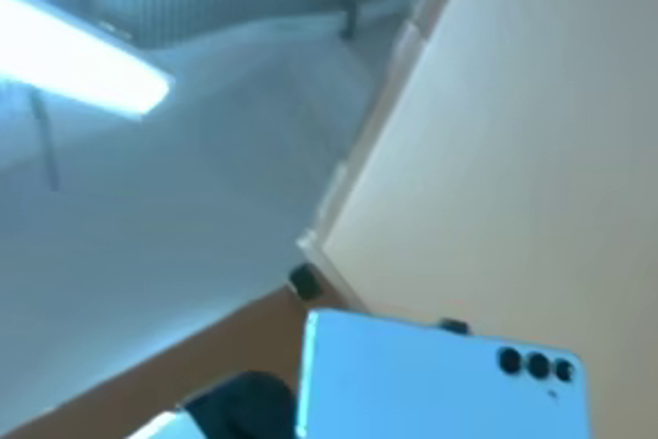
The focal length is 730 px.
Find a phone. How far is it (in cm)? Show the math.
Location: (420, 395)
Opposite edges: (300, 379), (586, 411)
Size in pixels = sqrt((586 - 300)^2 + (411 - 379)^2) = 288 px
Physical size ≈ 14.7 cm
Depth = focal length * physical size / size in pixels = 730 * 14.7 / 288 = 37.3 cm
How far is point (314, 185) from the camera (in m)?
3.738
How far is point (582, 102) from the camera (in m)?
0.759
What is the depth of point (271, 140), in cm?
375.4
